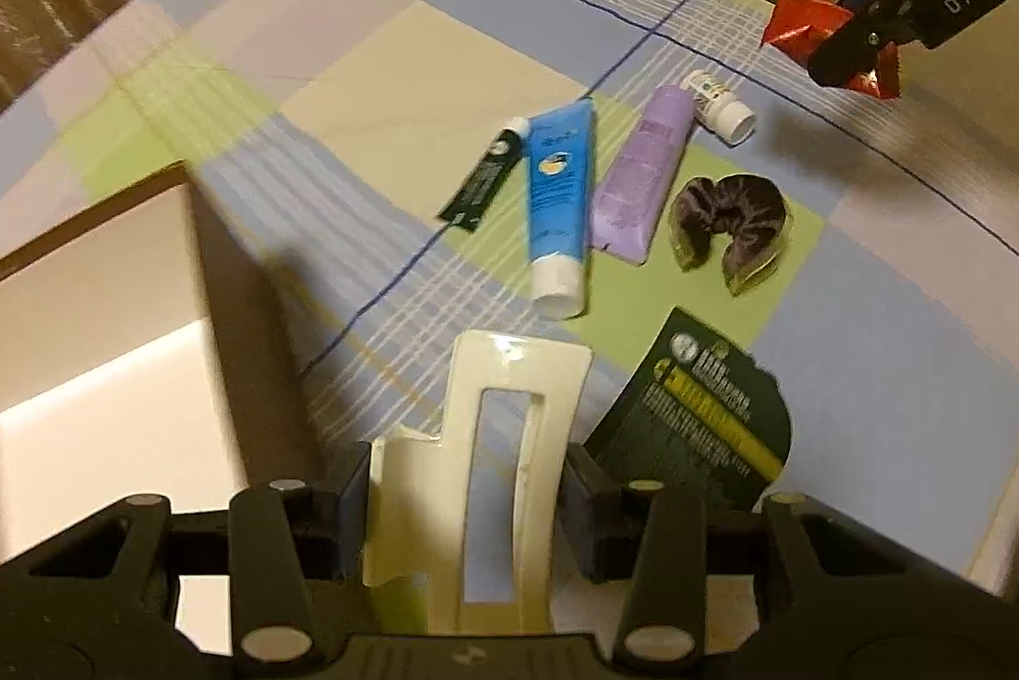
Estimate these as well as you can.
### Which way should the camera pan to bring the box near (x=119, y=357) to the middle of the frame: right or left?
left

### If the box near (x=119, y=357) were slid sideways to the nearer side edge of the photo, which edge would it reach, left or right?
left

